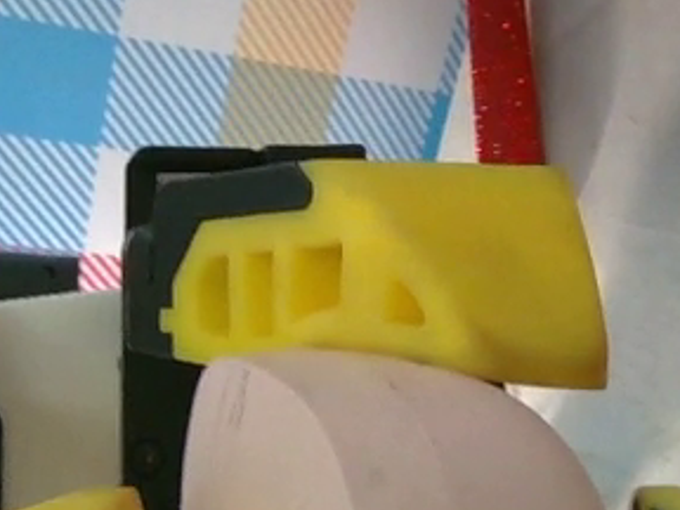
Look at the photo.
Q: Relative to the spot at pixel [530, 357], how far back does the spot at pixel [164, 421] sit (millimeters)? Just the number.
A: 66
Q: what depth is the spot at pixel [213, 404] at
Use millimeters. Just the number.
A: 100
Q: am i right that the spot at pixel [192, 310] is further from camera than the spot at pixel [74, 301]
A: No
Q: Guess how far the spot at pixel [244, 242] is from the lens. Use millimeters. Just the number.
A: 118
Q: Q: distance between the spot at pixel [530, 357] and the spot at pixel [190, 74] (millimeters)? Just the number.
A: 647
